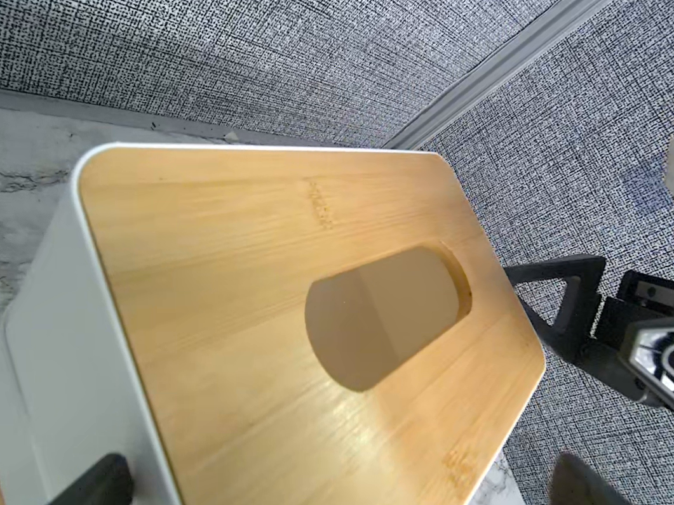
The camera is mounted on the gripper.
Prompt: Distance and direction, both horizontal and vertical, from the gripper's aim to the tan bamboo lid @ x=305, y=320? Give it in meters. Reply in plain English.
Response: The offset is 0.008 metres to the left and 0.013 metres up.

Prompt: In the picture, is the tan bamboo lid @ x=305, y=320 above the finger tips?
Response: Yes.

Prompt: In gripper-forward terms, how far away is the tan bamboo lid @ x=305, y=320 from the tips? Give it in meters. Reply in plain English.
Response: 0.036 metres.

